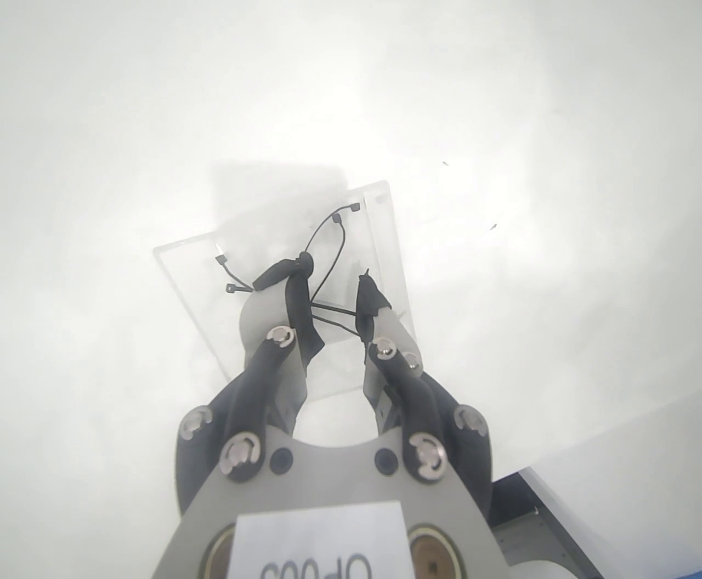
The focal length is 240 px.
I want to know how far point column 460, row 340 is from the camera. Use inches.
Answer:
6.6
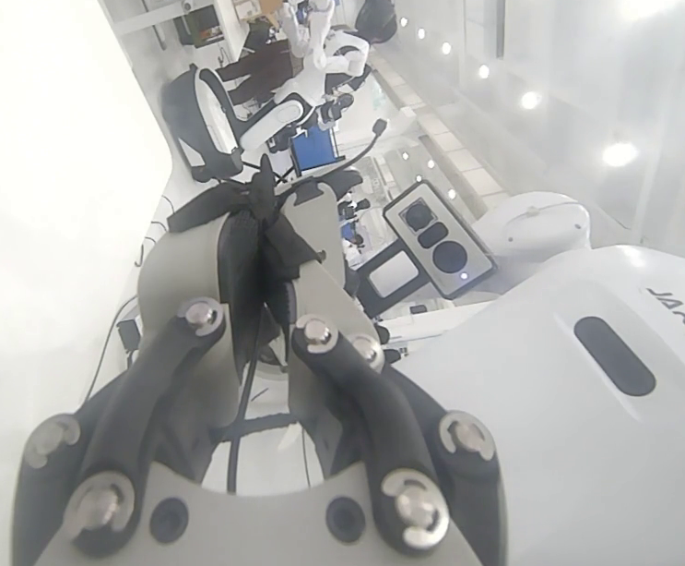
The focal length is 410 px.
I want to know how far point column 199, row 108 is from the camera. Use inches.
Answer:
80.4
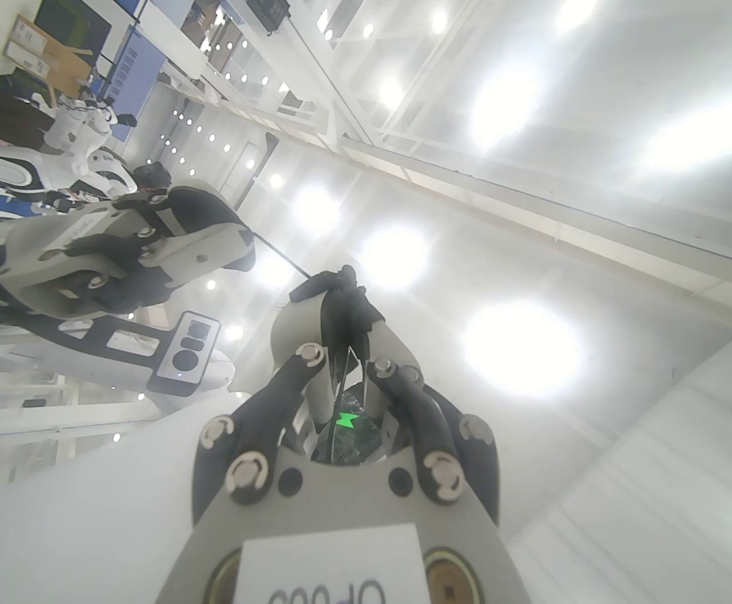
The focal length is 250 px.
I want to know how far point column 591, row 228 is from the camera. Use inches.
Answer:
69.1
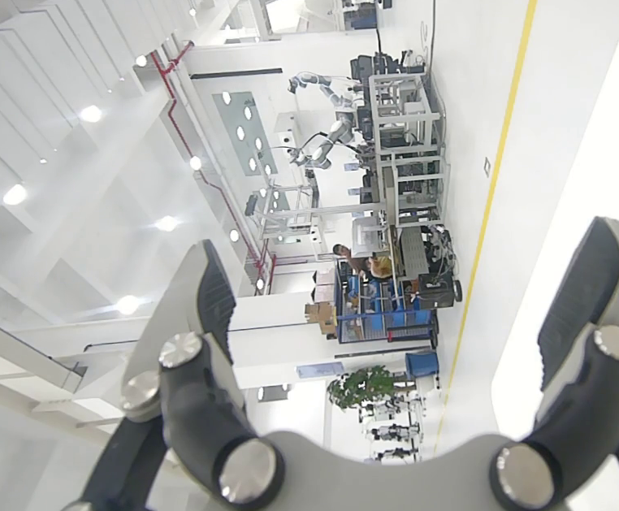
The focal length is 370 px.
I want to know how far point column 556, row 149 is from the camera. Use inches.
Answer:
61.0
